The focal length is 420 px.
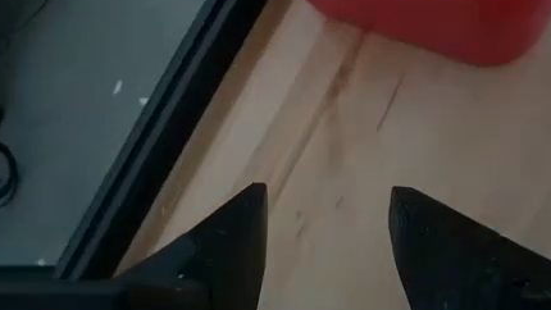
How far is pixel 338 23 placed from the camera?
0.643ft

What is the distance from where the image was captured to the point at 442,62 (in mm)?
166

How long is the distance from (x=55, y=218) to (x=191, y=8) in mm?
912

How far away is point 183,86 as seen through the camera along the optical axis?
216 millimetres

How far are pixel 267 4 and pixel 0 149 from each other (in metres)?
1.964

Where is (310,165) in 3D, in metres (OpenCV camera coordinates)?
(0.016, 0.005, 0.185)

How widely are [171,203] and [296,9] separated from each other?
11.9 cm

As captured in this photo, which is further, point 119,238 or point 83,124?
point 83,124

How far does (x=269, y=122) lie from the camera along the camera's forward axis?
0.661ft

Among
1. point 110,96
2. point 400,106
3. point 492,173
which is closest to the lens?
point 492,173

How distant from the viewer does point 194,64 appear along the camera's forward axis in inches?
8.54

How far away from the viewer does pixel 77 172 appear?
1.569m

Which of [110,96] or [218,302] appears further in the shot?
[110,96]

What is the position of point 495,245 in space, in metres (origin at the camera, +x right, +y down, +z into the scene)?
(0.038, 0.016, 0.070)

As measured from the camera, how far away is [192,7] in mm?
1509

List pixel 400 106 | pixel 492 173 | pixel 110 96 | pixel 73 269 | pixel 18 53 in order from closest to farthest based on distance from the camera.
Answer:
pixel 492 173 → pixel 400 106 → pixel 73 269 → pixel 110 96 → pixel 18 53

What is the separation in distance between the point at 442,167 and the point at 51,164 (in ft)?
5.804

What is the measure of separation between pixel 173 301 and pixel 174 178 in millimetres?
183

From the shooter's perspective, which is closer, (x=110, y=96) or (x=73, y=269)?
(x=73, y=269)

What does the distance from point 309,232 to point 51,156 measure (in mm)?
1740

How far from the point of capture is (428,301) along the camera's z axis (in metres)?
0.083

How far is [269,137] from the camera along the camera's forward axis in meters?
0.199

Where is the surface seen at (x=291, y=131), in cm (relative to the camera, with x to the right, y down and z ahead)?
(0.8, -1.1, 19.4)
